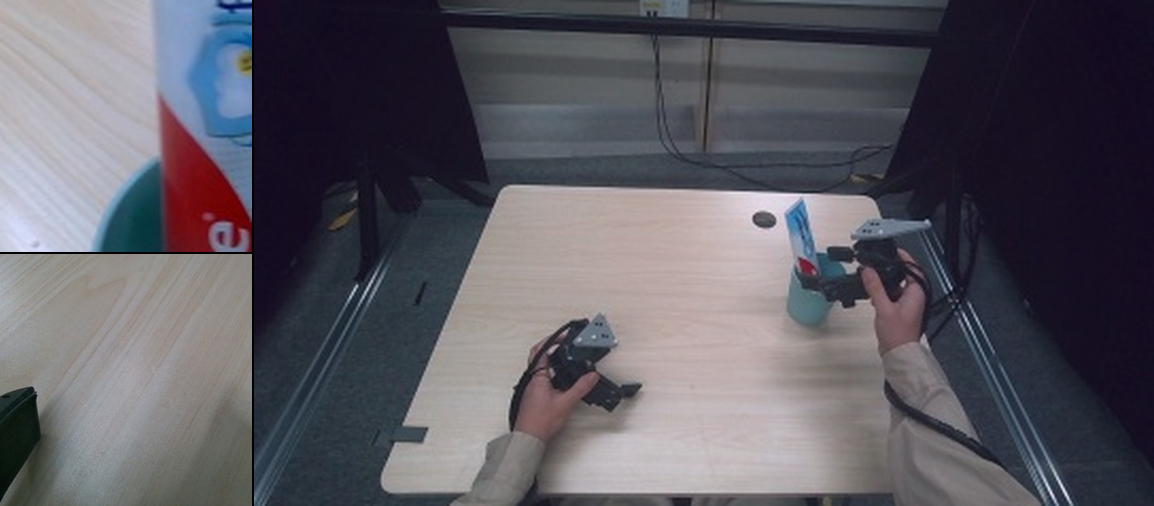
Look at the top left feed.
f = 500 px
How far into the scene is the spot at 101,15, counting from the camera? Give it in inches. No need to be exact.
14 inches

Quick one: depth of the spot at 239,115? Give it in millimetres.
115 millimetres

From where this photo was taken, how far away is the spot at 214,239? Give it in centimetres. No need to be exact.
12 centimetres

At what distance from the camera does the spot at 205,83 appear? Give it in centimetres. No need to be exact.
11 centimetres

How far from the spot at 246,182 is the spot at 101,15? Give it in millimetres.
253 millimetres

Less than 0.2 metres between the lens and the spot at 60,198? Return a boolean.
false

